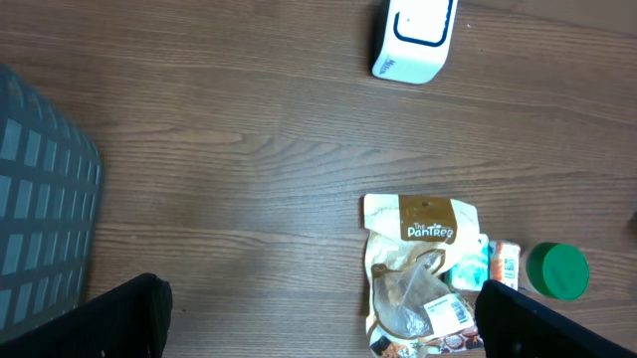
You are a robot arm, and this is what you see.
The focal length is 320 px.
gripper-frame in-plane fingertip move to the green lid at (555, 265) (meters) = right: 0.279, down: 0.184
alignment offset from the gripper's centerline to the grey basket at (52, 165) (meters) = left: 0.212, down: 0.029
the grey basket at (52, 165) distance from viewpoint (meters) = 0.254
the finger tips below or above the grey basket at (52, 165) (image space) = below
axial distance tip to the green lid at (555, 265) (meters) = 0.225
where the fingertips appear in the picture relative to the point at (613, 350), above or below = above
